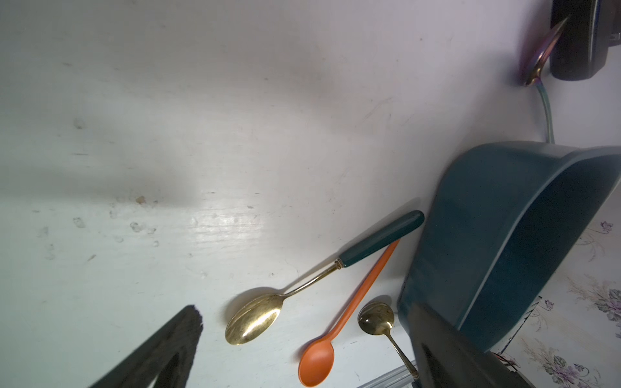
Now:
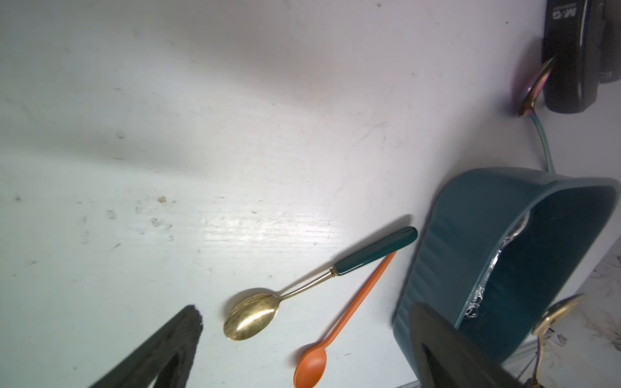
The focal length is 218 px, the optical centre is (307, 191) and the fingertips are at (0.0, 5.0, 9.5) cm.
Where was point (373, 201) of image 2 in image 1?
[378, 186]
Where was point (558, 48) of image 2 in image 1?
[570, 6]
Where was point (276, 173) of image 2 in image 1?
[272, 161]
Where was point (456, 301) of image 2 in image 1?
[464, 290]
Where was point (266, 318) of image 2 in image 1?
[269, 318]
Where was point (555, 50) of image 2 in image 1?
[566, 9]
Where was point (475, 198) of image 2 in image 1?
[485, 175]
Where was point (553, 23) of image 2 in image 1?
out of view
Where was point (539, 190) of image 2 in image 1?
[556, 163]
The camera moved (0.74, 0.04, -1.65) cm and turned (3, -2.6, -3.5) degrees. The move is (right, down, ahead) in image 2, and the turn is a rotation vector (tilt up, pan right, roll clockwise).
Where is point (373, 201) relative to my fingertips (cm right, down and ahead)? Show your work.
Same point in image 1: (378, 186)
Lens distortion: small
Without the rotation = (378, 186) rotated by (-3, 2.6, 3.5) degrees = (389, 202)
Disparity in x = 389 - 373 = 16 px
Pixels from centre = 389 - 307 = 82 px
Depth = (focal length * move right - pixels from centre * move ahead) / disparity = (218 * 0.74 - 82 * (-1.65)) / 16 = (161.32 - (-135.3)) / 16 = 296.62 / 16 = 18.5 cm
Right of the camera = (x - centre x) * depth / focal length = (373 - 307) * 18.5 / 218 = 5.6 cm
Down from the camera = (y - centre y) * depth / focal length = (201 - 191) * 18.5 / 218 = 0.8 cm
From the fingertips = (right, down, depth) - fingertips = (5.6, 0.8, 18.5) - (0.0, 5.0, 9.5) = (5.6, -4.2, 9.0) cm
Between the fingers? no
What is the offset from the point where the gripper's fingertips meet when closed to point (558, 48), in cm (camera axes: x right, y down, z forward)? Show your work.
Same point in image 1: (570, 6)
Lens distortion: small
Without the rotation = (570, 6) rotated by (-3, 2.6, 3.5) degrees = (595, 32)
Disparity in x = 595 - 558 = 37 px
Pixels from centre = 595 - 307 = 288 px
Depth = (focal length * move right - pixels from centre * move ahead) / disparity = (218 * 0.74 - 288 * (-1.65)) / 37 = (161.32 - (-475.2)) / 37 = 636.52 / 37 = 17.2 cm
Right of the camera: about 19.9 cm
Down from the camera: about -10.6 cm
From the fingertips = (right, down, depth) - fingertips = (19.9, -10.6, 17.2) - (0.0, 5.0, 9.5) = (19.9, -15.6, 7.7) cm
Between the fingers? no
